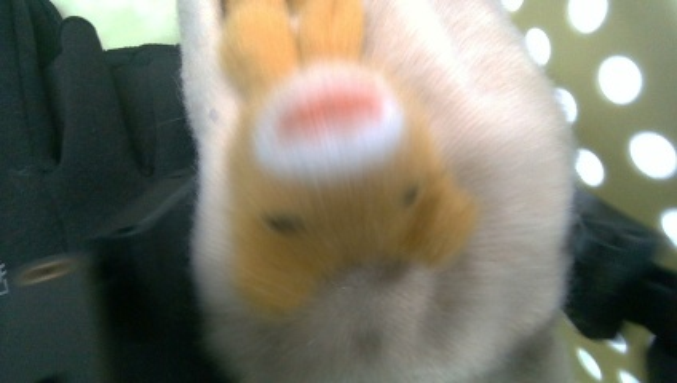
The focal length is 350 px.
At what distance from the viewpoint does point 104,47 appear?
13.1cm

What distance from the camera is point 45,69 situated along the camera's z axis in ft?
0.361

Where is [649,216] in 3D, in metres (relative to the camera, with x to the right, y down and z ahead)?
(0.055, 0.004, 0.061)

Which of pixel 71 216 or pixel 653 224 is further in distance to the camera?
pixel 71 216

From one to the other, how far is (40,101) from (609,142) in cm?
15.1

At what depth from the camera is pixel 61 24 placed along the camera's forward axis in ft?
0.347

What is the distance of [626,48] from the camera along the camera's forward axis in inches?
2.37

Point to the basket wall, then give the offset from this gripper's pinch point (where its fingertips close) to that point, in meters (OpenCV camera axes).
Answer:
(631, 88), offset (0.048, -0.014, -0.046)

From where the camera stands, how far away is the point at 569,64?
2.84 inches

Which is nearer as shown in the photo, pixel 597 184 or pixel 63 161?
pixel 597 184

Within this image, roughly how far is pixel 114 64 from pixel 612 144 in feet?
0.447

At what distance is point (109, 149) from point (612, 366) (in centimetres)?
14.1

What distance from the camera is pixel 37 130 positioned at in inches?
4.03

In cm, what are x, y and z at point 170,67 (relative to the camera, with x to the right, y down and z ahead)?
(-5.4, -4.0, 11.1)

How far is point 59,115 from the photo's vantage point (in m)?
0.103

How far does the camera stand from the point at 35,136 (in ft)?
0.334

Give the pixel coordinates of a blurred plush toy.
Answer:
(376, 240)
